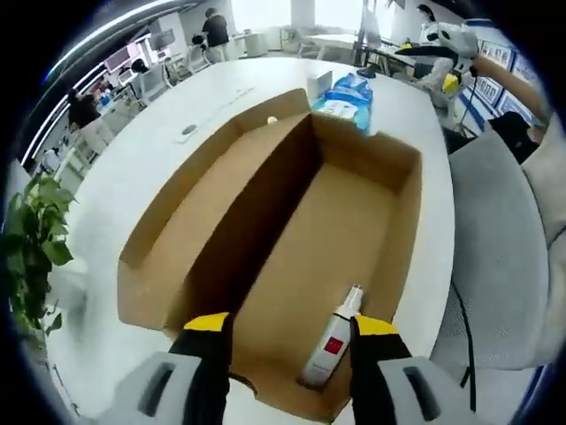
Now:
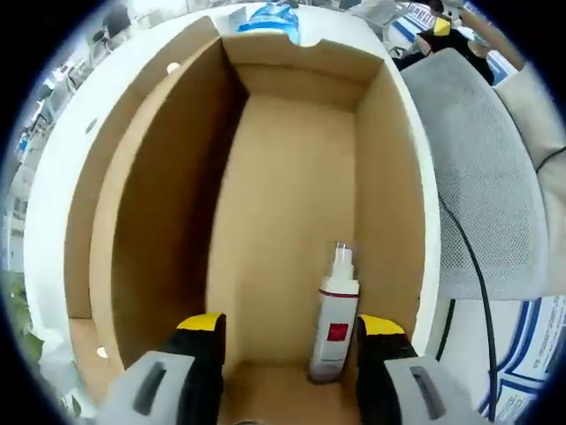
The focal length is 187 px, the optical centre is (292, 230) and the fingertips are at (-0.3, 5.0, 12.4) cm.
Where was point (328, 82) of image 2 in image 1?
[380, 166]
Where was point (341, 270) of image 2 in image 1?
[352, 302]
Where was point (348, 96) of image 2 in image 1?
[392, 179]
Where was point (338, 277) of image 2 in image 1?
[348, 306]
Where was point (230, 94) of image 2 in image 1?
[310, 158]
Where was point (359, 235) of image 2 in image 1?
[372, 283]
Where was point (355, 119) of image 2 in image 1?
[395, 198]
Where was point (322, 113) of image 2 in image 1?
[373, 188]
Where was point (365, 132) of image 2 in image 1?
[398, 210]
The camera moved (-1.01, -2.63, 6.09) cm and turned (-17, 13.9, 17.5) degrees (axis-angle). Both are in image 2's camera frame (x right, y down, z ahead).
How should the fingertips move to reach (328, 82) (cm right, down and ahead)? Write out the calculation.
Same point in image 1: (380, 166)
Lens distortion: too large to triangulate
Depth by eye ≈ 14.5 cm
Right of the camera ≈ 3.8 cm
Down from the camera ≈ -15.2 cm
From the fingertips = (right, down, depth) - fingertips = (3.8, -15.2, 14.5) - (-0.3, 5.0, 12.4) = (4.1, -20.2, 2.1) cm
Would the fingertips close on that exact spot? no
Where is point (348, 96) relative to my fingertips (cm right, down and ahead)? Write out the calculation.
Same point in image 1: (392, 179)
Lens distortion: too large to triangulate
Depth by eye ≈ 16.1 cm
Right of the camera ≈ 6.2 cm
Down from the camera ≈ -14.8 cm
From the fingertips = (right, down, depth) - fingertips = (6.2, -14.8, 16.1) - (-0.3, 5.0, 12.4) = (6.5, -19.8, 3.7) cm
Would the fingertips close on that exact spot? no
